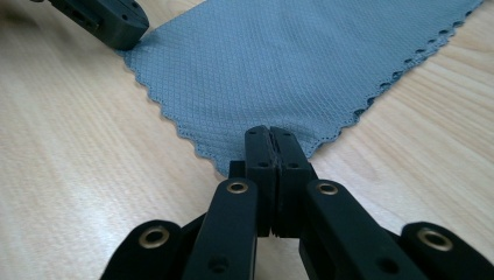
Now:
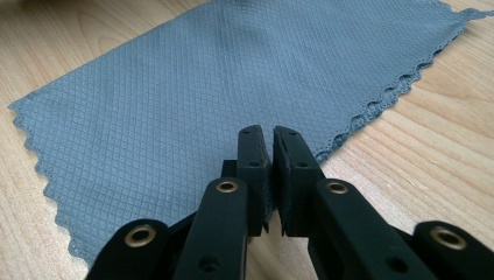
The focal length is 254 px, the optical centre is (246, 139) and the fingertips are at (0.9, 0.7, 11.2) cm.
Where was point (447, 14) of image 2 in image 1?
out of view
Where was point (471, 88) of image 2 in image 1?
[490, 44]
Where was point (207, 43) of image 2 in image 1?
[273, 4]
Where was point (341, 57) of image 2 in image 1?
[386, 18]
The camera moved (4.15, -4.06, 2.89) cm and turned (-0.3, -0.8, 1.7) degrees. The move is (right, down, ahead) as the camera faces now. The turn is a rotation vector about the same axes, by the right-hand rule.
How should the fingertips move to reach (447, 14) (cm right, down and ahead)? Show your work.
In image 1: out of view, so can't triangulate
Depth by eye ≈ 16.5 cm
Right of the camera ≈ 13.2 cm
Down from the camera ≈ -8.2 cm
Offset = (right, down, depth) − fingertips = (13.2, -8.2, 16.5) − (0.9, 0.7, 11.2) = (12.3, -8.9, 5.3) cm
Between the fingers? no
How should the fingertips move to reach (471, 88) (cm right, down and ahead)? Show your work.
In image 1: (490, 44)
Lens distortion: small
Corrected for the turn = (490, 44) rotated by (0.3, 0.8, -1.7) degrees = (494, 34)
Shift in y = 34 − 88 = -54 px
Pixels from centre = 34 − 139 = -105 px
Depth = (focal length × move down − pixels from centre × move ahead) / shift = (254 × (-4.06) − (-105) × 2.89) / (-54) = (-1031.24 − (-303.45)) / (-54) = -727.79 / (-54) = 13.5 cm
Right of the camera ≈ 12.1 cm
Down from the camera ≈ -2.8 cm
Offset = (right, down, depth) − fingertips = (12.1, -2.8, 13.5) − (0.9, 0.7, 11.2) = (11.2, -3.5, 2.3) cm
Between the fingers? no
